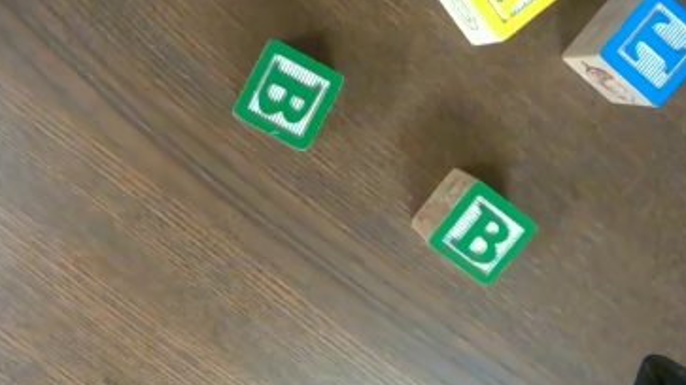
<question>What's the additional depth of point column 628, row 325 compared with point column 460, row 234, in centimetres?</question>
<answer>4.7 centimetres</answer>
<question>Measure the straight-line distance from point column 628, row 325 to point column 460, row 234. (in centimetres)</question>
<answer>10.2 centimetres</answer>
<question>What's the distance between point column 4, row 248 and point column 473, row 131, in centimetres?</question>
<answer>20.1 centimetres</answer>
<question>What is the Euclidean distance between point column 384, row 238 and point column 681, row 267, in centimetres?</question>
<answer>12.8 centimetres</answer>
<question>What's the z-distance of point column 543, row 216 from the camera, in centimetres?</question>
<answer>26.5 centimetres</answer>
